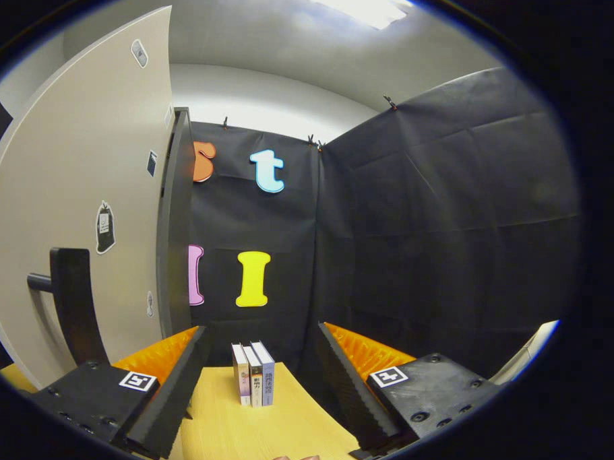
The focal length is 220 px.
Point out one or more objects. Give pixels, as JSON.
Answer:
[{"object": "open door", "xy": [96, 205]}, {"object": "table", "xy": [231, 428]}]

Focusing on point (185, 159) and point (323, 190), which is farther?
point (323, 190)

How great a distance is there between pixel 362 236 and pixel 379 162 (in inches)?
14.30

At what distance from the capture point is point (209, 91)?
99.8 centimetres

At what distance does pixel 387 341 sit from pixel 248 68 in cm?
209.9

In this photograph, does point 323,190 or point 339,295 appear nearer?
point 339,295

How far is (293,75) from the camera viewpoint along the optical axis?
1.335m

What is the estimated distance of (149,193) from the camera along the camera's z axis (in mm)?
272

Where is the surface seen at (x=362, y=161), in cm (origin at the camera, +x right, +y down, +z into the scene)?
(27.1, -35.4, 96.4)

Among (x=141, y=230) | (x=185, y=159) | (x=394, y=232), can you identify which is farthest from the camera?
(x=394, y=232)

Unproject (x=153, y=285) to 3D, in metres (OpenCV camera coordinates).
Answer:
(-0.252, 0.108, 0.291)

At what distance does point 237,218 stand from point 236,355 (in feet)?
2.243

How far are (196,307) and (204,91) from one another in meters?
1.387

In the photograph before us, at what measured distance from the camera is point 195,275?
0.852 metres

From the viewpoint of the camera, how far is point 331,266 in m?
1.048

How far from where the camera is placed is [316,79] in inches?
54.64

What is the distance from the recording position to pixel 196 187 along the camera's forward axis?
2.923 feet

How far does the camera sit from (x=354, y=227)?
0.970 meters
